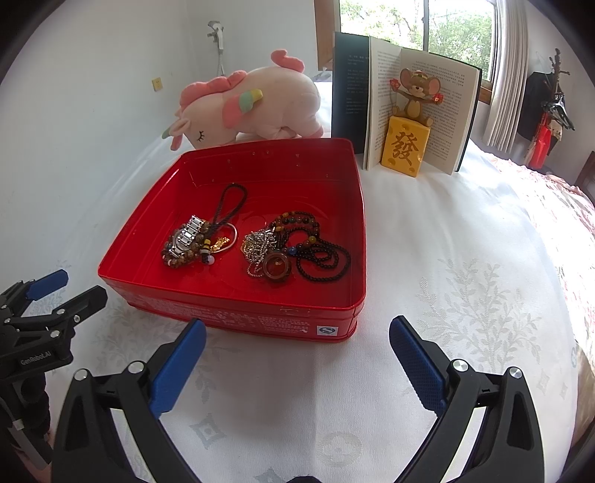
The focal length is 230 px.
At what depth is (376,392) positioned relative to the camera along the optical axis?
14.7 centimetres

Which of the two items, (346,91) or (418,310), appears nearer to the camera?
(418,310)

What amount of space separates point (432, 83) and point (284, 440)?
453mm

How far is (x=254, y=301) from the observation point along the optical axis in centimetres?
13.4

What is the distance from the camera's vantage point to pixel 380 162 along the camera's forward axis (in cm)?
34.4

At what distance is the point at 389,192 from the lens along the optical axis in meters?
0.293

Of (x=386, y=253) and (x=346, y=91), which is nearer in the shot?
(x=386, y=253)

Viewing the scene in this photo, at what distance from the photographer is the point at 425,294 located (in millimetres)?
193

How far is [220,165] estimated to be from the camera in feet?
1.032

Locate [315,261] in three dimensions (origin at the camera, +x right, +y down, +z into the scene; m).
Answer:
(0.019, 0.008, 0.228)

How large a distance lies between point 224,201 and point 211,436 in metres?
0.290

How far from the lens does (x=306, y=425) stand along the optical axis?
13.7 cm

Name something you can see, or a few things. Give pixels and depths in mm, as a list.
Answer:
- pink plush unicorn [253, 104]: 331 mm
- yellow block [405, 149]: 300 mm
- silver watch [186, 234]: 244 mm
- round amber pendant [274, 268]: 223 mm
- open book [455, 88]: 212 mm
- red tin box [231, 312]: 154 mm

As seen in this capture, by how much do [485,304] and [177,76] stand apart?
6.289 ft

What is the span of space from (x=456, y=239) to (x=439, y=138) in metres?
0.196

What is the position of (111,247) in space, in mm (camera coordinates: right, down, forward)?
(-198, -7, 186)

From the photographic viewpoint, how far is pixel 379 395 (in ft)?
0.475

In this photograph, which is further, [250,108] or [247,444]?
[250,108]
